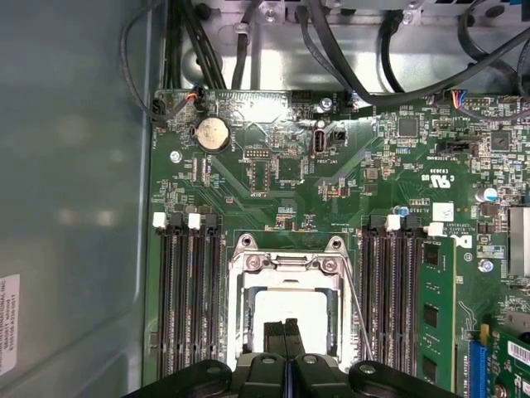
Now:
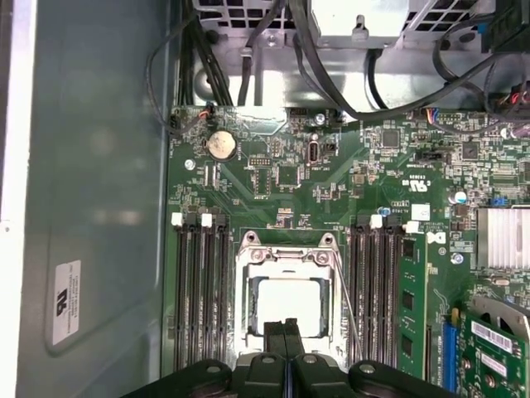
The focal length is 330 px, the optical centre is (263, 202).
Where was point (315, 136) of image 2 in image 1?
[320, 123]
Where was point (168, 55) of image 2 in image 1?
[151, 31]
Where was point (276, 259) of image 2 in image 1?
[275, 266]
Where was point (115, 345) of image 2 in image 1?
[78, 375]
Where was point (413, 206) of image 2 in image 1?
[435, 204]
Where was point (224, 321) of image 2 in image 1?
[215, 338]
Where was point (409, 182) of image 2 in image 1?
[430, 177]
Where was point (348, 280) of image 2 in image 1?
[359, 291]
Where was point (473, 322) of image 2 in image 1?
[510, 342]
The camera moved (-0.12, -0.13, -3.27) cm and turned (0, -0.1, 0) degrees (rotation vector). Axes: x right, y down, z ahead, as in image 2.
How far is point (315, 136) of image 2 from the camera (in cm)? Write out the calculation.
Same point in image 1: (320, 123)
Lens distortion: small
With the camera's turn undone = (320, 123) rotated by (0, 0.1, 0) degrees = (321, 123)
Shift in y = 123 - 136 = -13 px
Pixels from centre = 123 - 202 = -79 px
Depth = (focal length * move down - pixels from centre * move ahead) / shift = (330 * (-0.13) - (-79) * (-3.27)) / (-13) = (-42.9 - 258.33) / (-13) = -301.23 / (-13) = 23.2 cm
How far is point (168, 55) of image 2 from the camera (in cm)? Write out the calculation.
Same point in image 1: (151, 31)
Lens distortion: small
With the camera's turn undone = (151, 31) rotated by (0, 0.1, 0) degrees = (152, 31)
Shift in y = 31 - 55 = -24 px
Pixels from centre = 31 - 202 = -171 px
Depth = (focal length * move down - pixels from centre * move ahead) / shift = (330 * (-0.13) - (-171) * (-3.27)) / (-24) = (-42.9 - 559.17) / (-24) = -602.07 / (-24) = 25.1 cm
